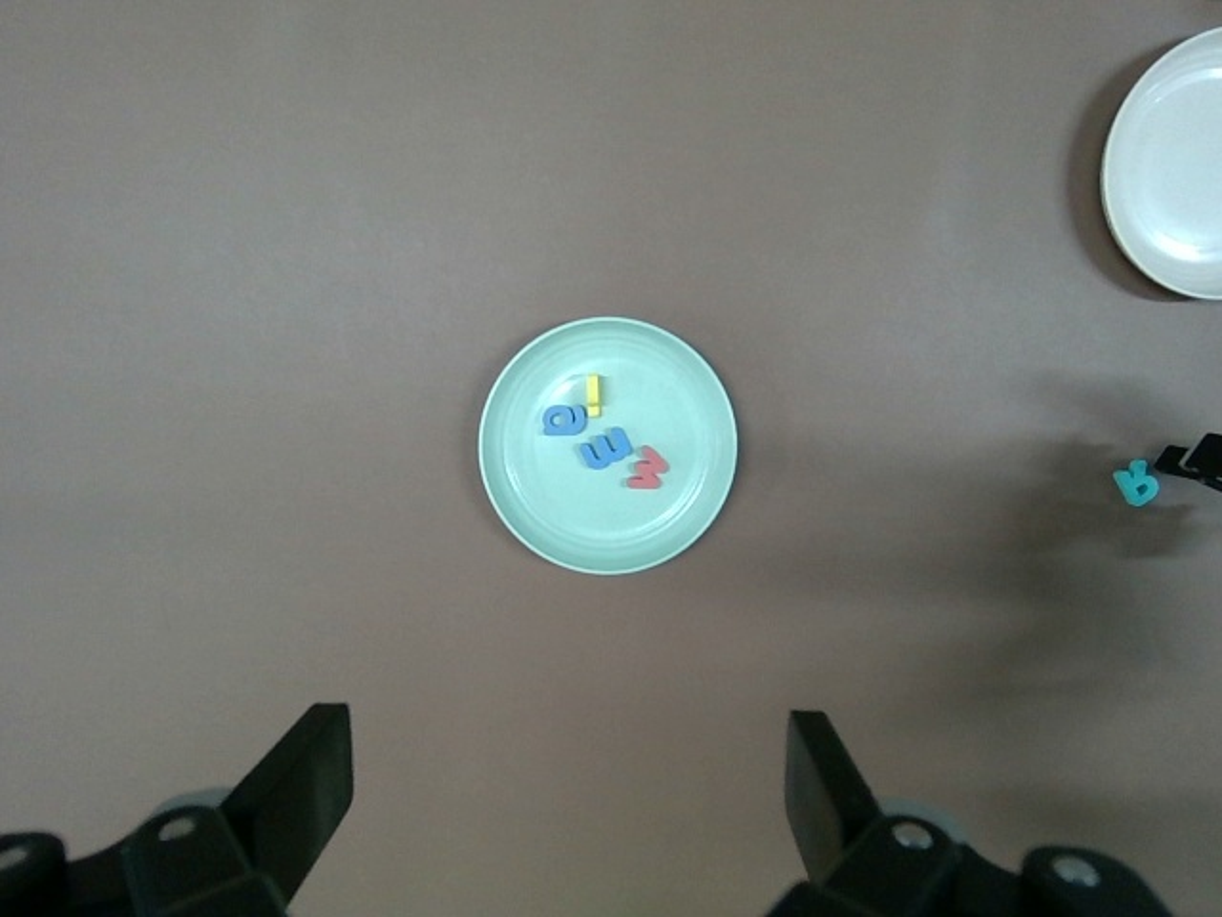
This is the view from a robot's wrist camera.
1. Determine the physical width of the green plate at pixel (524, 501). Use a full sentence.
The real-world width of the green plate at pixel (524, 501) is close to 20 centimeters.
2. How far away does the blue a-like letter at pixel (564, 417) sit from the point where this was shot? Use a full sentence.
The distance from the camera to the blue a-like letter at pixel (564, 417) is 58 centimeters.
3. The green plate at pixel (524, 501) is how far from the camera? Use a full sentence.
Looking through the camera, the green plate at pixel (524, 501) is about 59 centimeters away.
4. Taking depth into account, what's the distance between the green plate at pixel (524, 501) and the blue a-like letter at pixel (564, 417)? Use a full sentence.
A straight line from the green plate at pixel (524, 501) to the blue a-like letter at pixel (564, 417) would be 7 centimeters long.
